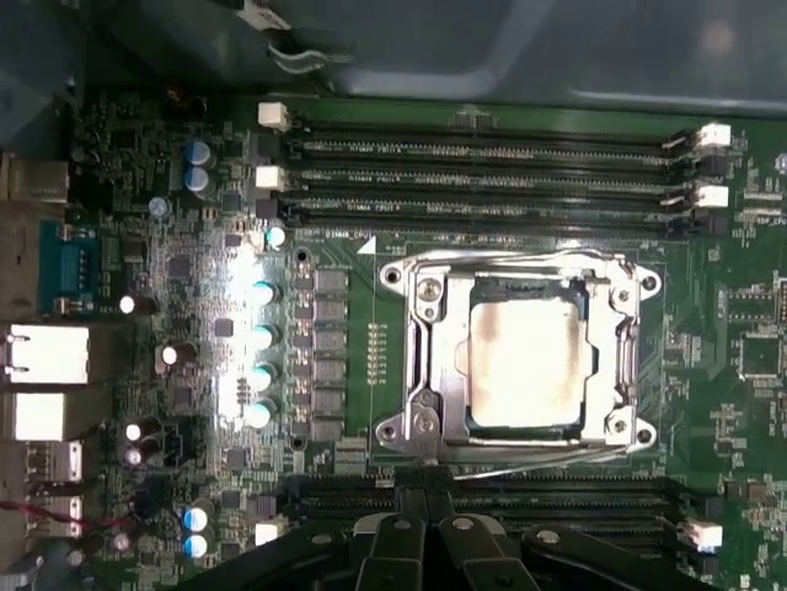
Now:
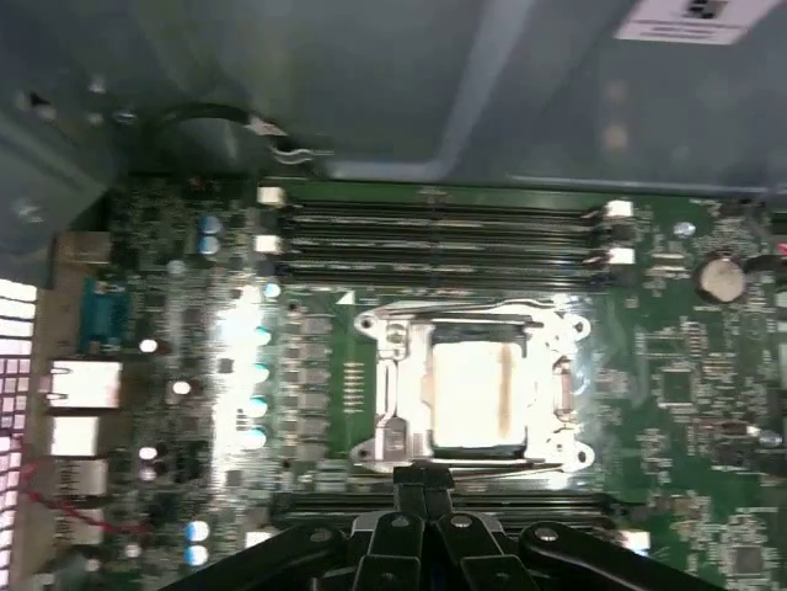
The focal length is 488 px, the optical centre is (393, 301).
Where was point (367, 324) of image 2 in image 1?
[392, 278]
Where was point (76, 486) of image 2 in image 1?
[49, 471]
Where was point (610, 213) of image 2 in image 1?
[702, 141]
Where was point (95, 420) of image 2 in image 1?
[64, 398]
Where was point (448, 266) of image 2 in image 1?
[492, 207]
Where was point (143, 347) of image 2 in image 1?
[122, 306]
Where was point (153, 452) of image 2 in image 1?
[138, 431]
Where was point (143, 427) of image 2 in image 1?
[127, 400]
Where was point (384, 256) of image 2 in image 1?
[413, 194]
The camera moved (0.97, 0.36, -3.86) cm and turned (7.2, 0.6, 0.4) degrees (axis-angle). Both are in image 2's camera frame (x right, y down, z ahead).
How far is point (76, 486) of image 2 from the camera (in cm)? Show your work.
Same point in image 1: (49, 471)
Lens distortion: small
With the camera's turn undone = (49, 471) rotated by (-7.2, -0.6, -0.4) degrees = (24, 548)
Shift in y = 548 - 486 = 62 px
Pixels from centre = 548 - 301 = 247 px
Depth = (focal length × move down - pixels from centre × move ahead) / shift = (488 × 0.36 - 247 × (-3.86)) / 62 = (175.68 - (-953.42)) / 62 = 1129.1 / 62 = 18.2 cm
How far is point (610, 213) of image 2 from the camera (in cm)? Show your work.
Same point in image 1: (702, 141)
Lens distortion: small
With the camera's turn undone = (702, 141) rotated by (-7.2, -0.6, -0.4) degrees = (684, 205)
Shift in x = 684 - 610 = 74 px
Pixels from centre = 684 - 393 = 291 px
Depth = (focal length × move right - pixels from centre × move ahead) / shift = (488 × 0.97 - 291 × (-3.86)) / 74 = (473.36 - (-1123.26)) / 74 = 1596.62 / 74 = 21.6 cm
